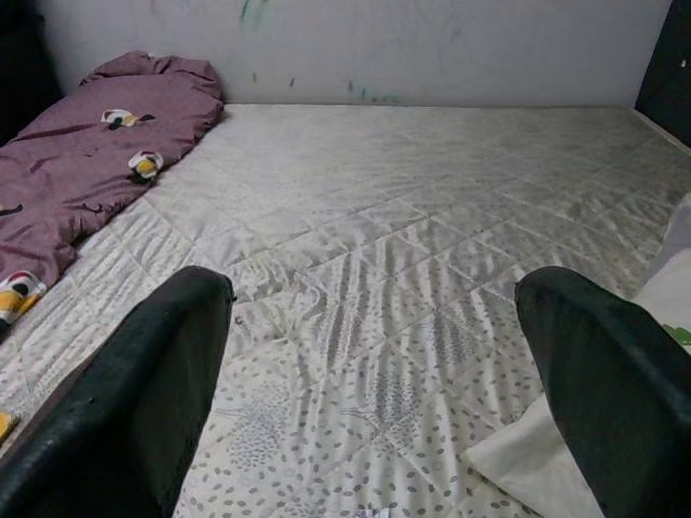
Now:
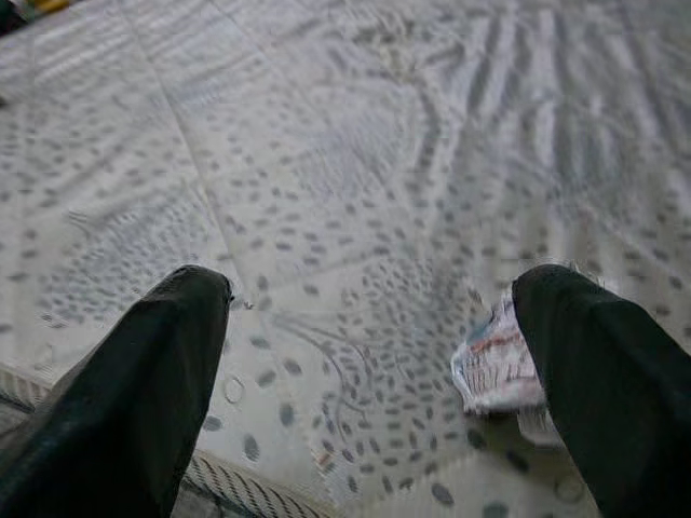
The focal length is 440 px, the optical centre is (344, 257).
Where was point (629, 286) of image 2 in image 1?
[408, 498]
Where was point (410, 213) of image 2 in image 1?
[295, 470]
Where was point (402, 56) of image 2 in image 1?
[286, 317]
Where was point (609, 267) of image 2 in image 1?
[399, 486]
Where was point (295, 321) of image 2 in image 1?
out of view
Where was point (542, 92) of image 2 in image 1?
[373, 338]
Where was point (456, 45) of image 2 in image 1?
[321, 298]
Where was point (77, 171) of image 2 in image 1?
hidden
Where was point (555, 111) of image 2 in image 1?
[380, 356]
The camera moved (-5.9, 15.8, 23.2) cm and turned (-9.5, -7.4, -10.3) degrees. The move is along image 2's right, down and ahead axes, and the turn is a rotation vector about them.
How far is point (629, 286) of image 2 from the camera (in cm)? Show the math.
Match in image 1: (408, 498)
Lens distortion: small
With the camera's turn undone = (408, 498) rotated by (9.5, 7.4, 10.3) degrees = (424, 426)
Parallax in x = 424 − 629 = -205 px
Pixels from centre = 424 − 344 = 80 px
Depth = (focal length × move right − pixels from centre × move ahead) / parallax = (440 × (-5.9) − 80 × 23.2) / (-205) = (-2596 − 1856) / (-205) = -4452 / (-205) = 21.7 cm
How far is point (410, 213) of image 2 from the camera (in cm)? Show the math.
Match in image 1: (295, 470)
Lens distortion: small
With the camera's turn undone = (295, 470) rotated by (9.5, 7.4, 10.3) degrees = (325, 378)
Parallax in y = 378 − 213 = 165 px
Pixels from centre = 378 − 257 = 121 px
Depth = (focal length × move down − pixels from centre × move ahead) / parallax = (440 × 15.8 − 121 × 23.2) / 165 = (6952 − 2807.2) / 165 = 4144.8 / 165 = 25.1 cm
